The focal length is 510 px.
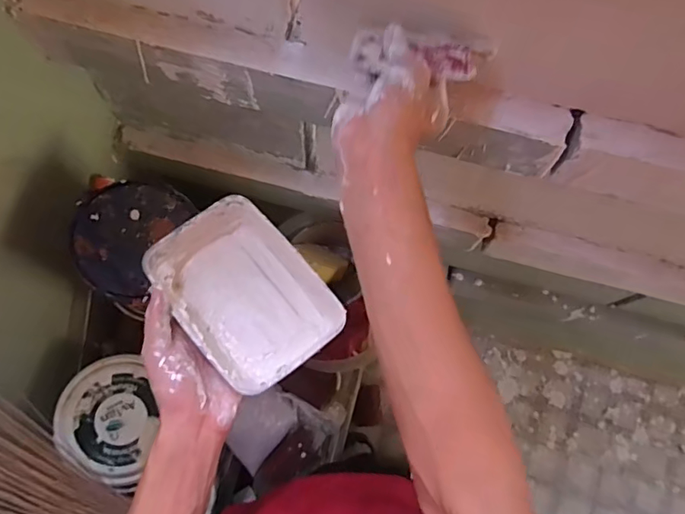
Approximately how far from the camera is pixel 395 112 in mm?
341

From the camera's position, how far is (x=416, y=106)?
1.140 ft

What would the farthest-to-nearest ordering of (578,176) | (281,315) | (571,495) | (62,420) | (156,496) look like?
(571,495), (62,420), (578,176), (281,315), (156,496)

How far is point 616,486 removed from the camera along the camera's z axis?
142.0 cm

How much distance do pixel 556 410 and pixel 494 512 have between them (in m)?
1.292

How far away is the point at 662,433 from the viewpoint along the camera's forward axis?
145.1 centimetres

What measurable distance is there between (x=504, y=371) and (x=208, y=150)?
109.0 cm

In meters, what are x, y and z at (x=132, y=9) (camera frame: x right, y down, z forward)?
(-0.211, -0.249, 0.514)

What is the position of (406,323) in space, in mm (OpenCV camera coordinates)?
(43, 44, 341)

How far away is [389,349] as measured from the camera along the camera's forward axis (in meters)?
0.351

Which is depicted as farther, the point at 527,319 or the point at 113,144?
the point at 527,319

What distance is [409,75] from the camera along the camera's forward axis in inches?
13.83

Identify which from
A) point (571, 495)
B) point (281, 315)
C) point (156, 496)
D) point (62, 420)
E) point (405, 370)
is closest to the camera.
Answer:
point (405, 370)

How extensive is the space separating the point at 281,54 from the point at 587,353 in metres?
1.331

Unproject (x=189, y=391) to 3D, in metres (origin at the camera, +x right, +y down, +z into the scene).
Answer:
(-0.118, 0.104, 0.395)

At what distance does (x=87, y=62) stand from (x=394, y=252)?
0.530m

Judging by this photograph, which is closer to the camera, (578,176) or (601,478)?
(578,176)

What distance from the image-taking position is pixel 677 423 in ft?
4.764

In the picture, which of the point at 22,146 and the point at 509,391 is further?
the point at 509,391

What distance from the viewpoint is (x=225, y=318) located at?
1.575ft

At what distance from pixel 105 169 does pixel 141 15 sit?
34.3cm

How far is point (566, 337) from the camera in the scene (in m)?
1.478

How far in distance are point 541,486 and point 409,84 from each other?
4.716ft
